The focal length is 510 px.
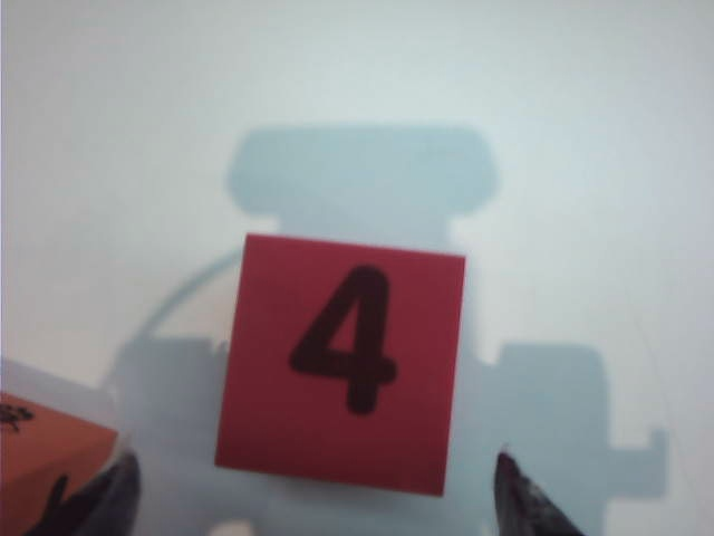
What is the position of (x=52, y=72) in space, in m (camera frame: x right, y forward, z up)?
(-0.105, 0.171, 0.065)

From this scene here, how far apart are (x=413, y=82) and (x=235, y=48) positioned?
6.0 centimetres

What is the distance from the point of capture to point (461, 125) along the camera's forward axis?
0.16 metres

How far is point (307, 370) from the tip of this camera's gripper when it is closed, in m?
0.02

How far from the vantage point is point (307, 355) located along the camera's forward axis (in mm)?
112

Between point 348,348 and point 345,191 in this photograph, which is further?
point 345,191

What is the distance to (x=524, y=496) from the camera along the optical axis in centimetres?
8.4

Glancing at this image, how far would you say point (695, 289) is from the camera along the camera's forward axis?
15.5 centimetres

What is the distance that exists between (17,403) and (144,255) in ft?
0.19

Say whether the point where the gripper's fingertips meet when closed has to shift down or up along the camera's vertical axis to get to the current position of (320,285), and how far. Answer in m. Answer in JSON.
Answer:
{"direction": "up", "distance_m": 0.033}

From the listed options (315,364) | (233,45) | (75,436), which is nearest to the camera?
(315,364)

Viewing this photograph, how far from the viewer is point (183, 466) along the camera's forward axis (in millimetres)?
160

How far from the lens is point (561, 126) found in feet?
0.53

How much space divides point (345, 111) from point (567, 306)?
9.3 cm

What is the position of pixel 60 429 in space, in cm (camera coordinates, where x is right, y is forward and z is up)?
(-8.8, 14.8, -4.7)

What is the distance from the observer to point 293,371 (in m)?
0.11

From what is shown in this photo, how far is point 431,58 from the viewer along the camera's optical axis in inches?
6.45

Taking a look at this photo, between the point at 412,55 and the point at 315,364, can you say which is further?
the point at 412,55

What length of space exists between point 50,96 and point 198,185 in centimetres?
6.0

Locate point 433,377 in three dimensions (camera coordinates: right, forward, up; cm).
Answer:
(1.5, 11.1, -2.4)

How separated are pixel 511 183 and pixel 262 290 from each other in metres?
0.09

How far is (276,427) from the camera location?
110 millimetres

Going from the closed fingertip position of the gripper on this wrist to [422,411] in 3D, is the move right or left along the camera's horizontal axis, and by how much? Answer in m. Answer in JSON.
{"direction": "right", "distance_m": 0.022}

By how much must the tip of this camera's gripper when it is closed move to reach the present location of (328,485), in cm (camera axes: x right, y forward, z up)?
(-0.2, 6.1, -3.0)

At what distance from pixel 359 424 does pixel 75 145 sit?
13.4cm

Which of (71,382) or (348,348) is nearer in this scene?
(348,348)

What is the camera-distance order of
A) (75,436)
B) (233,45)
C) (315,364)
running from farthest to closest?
(233,45), (75,436), (315,364)
